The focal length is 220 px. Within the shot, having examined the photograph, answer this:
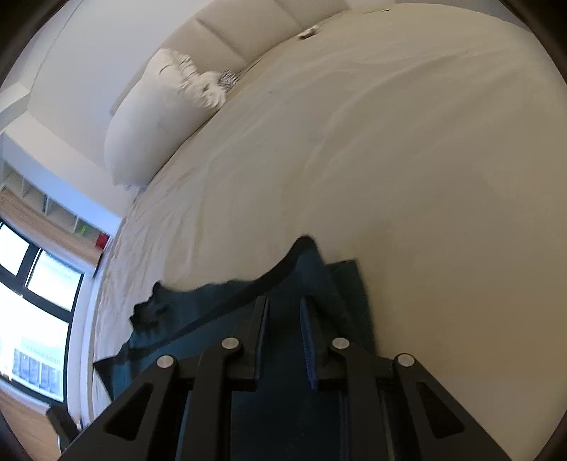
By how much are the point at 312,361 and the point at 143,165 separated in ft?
3.85

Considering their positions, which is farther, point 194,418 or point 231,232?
point 231,232

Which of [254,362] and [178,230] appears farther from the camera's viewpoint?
[178,230]

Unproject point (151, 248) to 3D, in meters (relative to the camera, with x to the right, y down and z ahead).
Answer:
(-0.285, 0.006, 0.409)

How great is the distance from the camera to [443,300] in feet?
0.26

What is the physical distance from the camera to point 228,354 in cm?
7.4

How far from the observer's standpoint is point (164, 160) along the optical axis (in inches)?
37.03

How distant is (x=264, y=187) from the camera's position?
0.741 feet

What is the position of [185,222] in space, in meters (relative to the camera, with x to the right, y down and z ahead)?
(-0.162, -0.039, 0.333)

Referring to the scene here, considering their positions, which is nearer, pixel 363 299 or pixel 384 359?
pixel 384 359

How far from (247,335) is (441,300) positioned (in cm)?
8.9

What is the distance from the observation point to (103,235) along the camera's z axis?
1.75m

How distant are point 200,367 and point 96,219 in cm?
233.4

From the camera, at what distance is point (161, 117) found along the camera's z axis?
73.0 centimetres

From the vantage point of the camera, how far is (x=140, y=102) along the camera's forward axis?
0.68m

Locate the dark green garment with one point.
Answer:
(284, 355)

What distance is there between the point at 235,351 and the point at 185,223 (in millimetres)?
306

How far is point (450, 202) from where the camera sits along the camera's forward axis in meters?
0.09
